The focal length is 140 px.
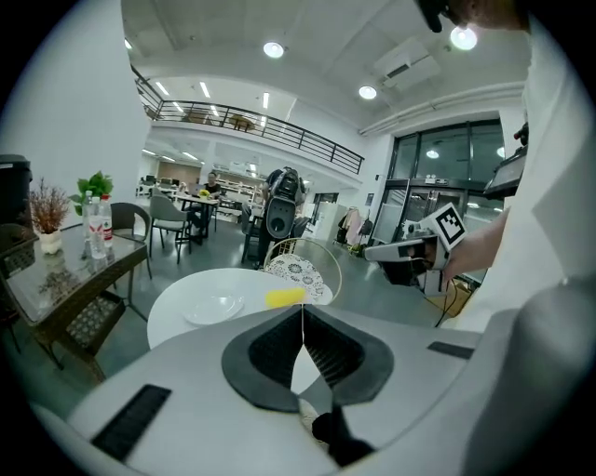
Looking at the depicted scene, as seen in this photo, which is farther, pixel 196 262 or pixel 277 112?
pixel 277 112

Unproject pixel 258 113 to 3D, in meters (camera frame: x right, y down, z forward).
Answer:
(-1.310, -3.956, 3.532)

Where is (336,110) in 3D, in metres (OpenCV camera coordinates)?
(1.291, -4.458, 3.823)

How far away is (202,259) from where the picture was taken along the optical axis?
1.684 m

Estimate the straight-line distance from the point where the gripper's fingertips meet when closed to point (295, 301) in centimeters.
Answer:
38.6

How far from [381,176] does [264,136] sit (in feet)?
12.889

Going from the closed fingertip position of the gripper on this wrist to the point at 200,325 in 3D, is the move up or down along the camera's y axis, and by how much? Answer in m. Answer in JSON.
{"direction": "down", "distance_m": 0.151}

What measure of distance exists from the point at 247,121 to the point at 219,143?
1207 millimetres

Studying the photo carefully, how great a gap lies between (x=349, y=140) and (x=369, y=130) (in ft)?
2.795

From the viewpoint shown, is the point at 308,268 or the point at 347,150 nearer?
the point at 308,268

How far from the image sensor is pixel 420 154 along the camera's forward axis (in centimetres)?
313.5

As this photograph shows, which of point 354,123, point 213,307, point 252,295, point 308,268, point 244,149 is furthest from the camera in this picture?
point 354,123

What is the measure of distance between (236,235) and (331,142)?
4.406 meters

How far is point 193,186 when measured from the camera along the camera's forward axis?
6.564 feet

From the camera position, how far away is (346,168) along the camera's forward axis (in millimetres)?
4685

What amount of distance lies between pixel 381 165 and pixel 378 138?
1316mm

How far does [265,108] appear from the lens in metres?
3.858

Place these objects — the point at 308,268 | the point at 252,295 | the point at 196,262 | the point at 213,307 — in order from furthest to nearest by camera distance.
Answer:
the point at 196,262, the point at 308,268, the point at 252,295, the point at 213,307

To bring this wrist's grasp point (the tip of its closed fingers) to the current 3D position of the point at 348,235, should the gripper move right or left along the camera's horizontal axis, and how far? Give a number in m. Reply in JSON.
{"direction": "right", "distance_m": 1.498}

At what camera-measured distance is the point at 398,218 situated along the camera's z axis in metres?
3.619

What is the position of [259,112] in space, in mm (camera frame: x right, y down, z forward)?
(-1293, -4027, 3559)

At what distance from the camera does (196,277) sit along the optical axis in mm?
418

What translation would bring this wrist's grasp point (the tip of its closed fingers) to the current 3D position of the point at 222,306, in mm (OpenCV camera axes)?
(-220, 136, 226)

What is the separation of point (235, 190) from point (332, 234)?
3.689 metres

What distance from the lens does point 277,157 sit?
152.91 inches

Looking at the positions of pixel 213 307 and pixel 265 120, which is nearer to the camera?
pixel 213 307

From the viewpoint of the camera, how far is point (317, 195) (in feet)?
22.197
